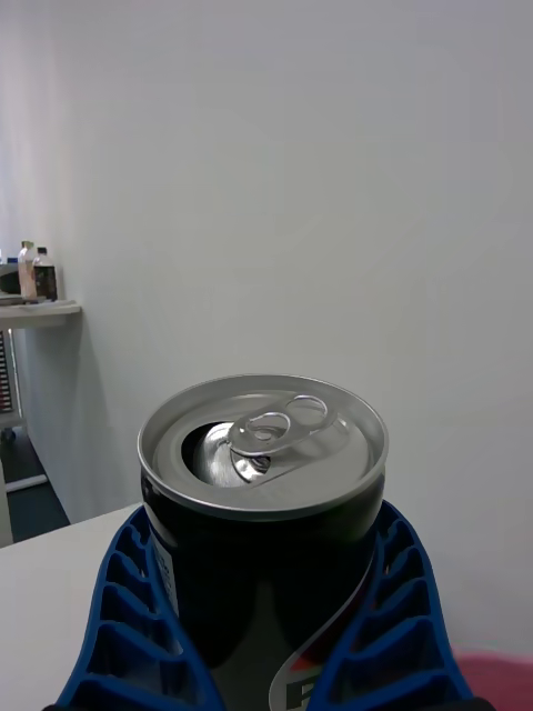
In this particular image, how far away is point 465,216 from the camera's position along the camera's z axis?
0.33m

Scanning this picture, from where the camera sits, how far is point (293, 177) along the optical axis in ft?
1.58

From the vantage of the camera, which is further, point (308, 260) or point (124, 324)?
point (124, 324)

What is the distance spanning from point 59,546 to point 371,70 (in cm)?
77.7

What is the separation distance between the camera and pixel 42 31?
4.065 feet

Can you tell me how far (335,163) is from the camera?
0.43m

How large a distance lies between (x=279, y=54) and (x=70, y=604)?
730mm

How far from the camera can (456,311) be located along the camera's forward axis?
350 mm

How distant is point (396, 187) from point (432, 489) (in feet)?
0.89

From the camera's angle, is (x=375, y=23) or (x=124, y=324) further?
(x=124, y=324)

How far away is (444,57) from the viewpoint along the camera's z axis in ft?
1.07

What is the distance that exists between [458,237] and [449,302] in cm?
5.2

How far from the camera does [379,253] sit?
403 mm

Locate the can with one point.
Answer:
(262, 500)

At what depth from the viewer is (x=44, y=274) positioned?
1.50 meters

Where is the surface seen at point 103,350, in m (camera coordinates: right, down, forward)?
(-0.423, -0.023, 1.167)

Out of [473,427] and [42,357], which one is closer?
[473,427]

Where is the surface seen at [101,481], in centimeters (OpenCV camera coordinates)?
(-51.6, 39.6, 140.2)
